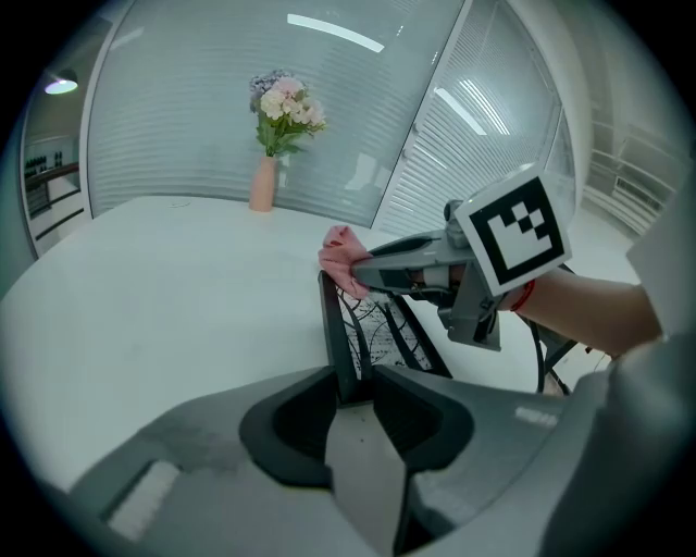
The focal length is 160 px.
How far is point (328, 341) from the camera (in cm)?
12.6
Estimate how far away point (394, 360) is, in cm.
13.2
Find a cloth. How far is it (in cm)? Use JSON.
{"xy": [340, 257], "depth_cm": 18.6}
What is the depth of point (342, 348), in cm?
12.2
